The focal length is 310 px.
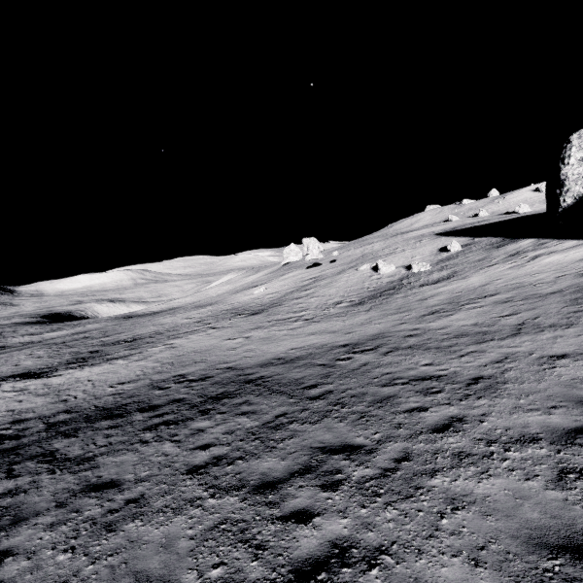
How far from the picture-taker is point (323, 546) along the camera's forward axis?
4.60 metres

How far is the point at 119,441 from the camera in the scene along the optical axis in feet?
33.1

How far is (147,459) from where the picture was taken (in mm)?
8517

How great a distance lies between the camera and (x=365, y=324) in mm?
18066

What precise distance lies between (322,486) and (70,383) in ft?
69.7

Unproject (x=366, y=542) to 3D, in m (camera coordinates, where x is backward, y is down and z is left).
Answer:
(-4.50, 3.72, -1.12)

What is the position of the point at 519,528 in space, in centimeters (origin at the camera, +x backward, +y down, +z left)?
(-418, 329, -317)

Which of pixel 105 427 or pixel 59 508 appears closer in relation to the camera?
pixel 59 508

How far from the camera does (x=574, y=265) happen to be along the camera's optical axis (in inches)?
648

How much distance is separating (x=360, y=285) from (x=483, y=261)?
11034 millimetres

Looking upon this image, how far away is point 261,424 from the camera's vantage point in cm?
911

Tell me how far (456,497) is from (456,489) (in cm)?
20

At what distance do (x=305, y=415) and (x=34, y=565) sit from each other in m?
6.20

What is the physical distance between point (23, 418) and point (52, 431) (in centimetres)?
435

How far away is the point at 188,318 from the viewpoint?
4348cm

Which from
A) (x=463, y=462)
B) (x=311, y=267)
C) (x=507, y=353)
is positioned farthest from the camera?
(x=311, y=267)

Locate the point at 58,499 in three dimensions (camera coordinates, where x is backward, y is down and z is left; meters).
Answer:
(-7.44, 5.00, 5.55)

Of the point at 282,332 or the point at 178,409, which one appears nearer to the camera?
the point at 178,409

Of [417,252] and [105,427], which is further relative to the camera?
[417,252]

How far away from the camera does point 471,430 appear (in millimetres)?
6483

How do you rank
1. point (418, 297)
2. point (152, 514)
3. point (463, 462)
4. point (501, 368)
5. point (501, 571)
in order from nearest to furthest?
point (501, 571)
point (463, 462)
point (152, 514)
point (501, 368)
point (418, 297)

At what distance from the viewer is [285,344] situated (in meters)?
18.3

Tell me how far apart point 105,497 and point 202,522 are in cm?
307
